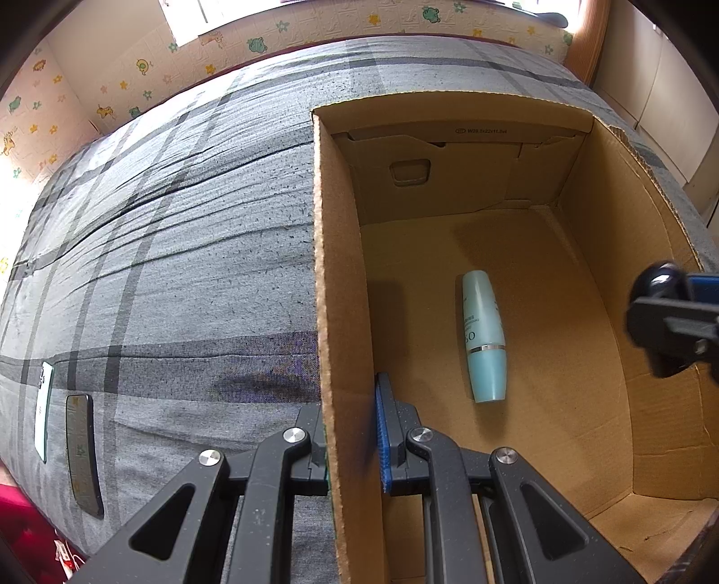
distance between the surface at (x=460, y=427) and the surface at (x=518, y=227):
17cm.
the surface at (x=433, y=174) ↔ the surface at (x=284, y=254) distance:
14cm.
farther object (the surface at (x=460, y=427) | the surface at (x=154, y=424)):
The surface at (x=154, y=424).
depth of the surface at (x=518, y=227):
21cm.
